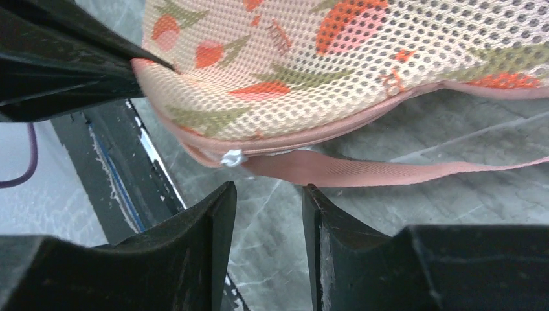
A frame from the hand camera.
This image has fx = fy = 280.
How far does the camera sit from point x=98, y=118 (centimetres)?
Approx. 28.4 centimetres
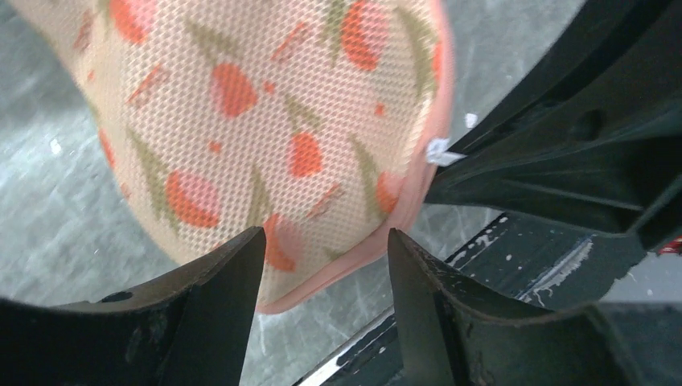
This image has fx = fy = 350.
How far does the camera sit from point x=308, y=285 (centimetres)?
Approx. 17.2 centimetres
